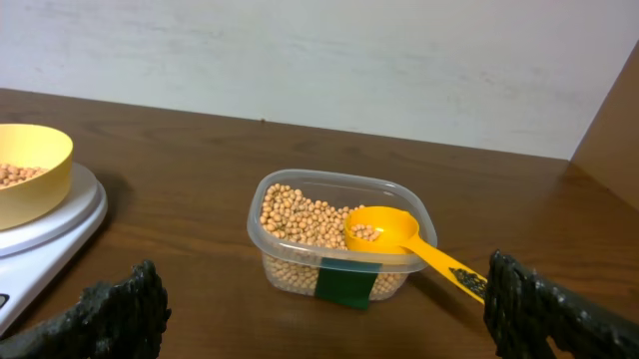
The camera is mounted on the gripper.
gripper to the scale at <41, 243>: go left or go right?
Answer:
left
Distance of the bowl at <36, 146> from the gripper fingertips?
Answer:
34.7 cm
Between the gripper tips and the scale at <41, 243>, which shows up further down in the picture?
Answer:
the gripper tips
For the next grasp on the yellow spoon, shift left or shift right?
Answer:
right
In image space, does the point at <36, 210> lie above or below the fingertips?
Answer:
above
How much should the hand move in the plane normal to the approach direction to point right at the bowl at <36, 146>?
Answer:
left: 26.9 cm and down: 2.8 cm
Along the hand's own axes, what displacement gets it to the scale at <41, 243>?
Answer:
left: 22.9 cm, down: 8.9 cm and forward: 14.5 cm
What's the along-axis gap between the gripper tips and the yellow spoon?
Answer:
14.3 cm
